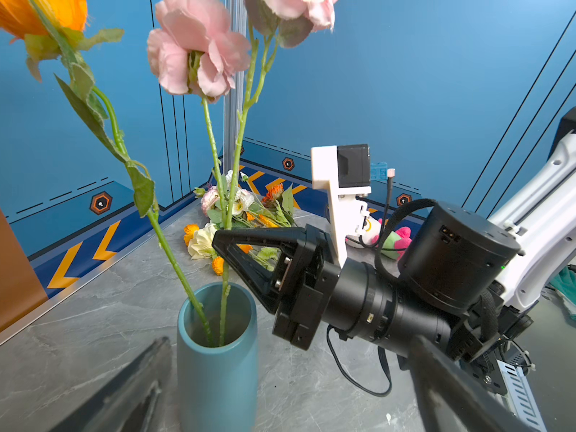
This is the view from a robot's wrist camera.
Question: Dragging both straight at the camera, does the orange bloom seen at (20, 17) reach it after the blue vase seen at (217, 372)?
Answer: No

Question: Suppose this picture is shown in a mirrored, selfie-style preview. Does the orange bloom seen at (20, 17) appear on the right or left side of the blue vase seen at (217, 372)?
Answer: Right

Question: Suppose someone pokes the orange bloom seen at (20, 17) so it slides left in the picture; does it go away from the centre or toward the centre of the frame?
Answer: Away from the centre

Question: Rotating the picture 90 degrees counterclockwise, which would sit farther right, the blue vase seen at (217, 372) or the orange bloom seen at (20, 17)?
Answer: The blue vase

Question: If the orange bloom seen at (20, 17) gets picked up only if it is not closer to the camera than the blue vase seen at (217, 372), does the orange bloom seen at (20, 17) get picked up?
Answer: No

